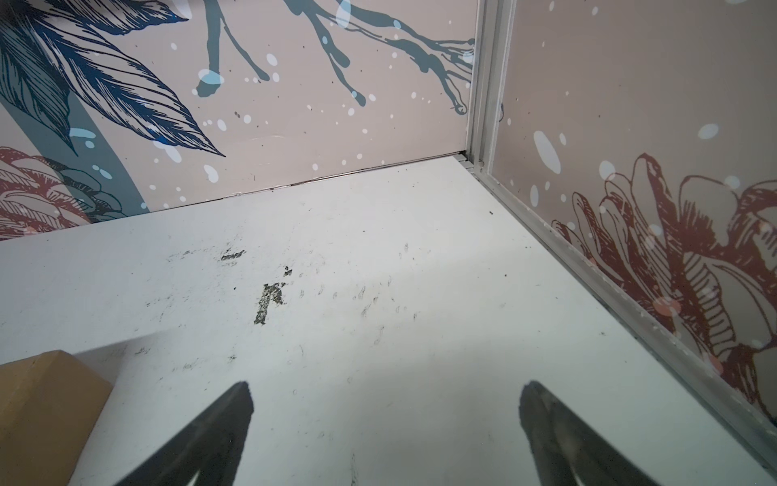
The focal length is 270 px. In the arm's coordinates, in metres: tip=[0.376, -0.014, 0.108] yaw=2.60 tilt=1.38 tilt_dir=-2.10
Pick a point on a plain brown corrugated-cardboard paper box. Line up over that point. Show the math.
Plain brown corrugated-cardboard paper box: at (71, 387)
Spot straight below the gripper: (394, 483)
Error right in the picture ≈ -0.217 m
Error up in the picture ≈ 0.047 m
Picture right, in the arm's axes = (cos(yaw), sin(yaw)) = (cos(2.60), sin(2.60)) = (-0.857, 0.516)
Picture up, in the arm's axes = (-sin(yaw), cos(yaw)) = (-0.516, -0.857)
Move = error right × picture right + error up × picture up = -0.217 × (-0.857, 0.516) + 0.047 × (-0.516, -0.857) = (0.162, -0.152) m
Goal = tip + move = (0.376, -0.014) + (0.162, -0.152) = (0.538, -0.166) m
Distance to move = √(0.162² + (-0.152)²) = 0.222 m
Lined up before the move (within 0.02 m)? 0.222 ≥ 0.02, so no
